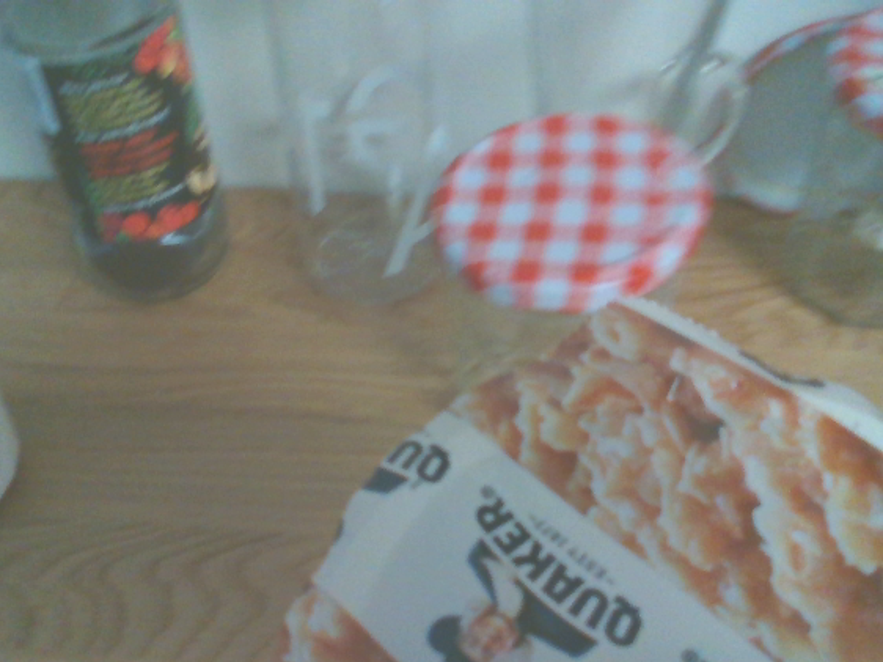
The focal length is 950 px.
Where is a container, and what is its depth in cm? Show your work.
Pixel: (567, 213)
Opposite edges: (449, 272), (701, 167)
Size in the image = √((701 - 449)² + (272 - 167)²) = 273 px
True size ≈ 9.4 cm
Distance from the camera = focal length · true size / size in the image = 950 · 9.4 / 273 = 32.7 cm
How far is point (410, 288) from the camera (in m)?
0.433
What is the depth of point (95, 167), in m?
0.391
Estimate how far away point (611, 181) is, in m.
0.321
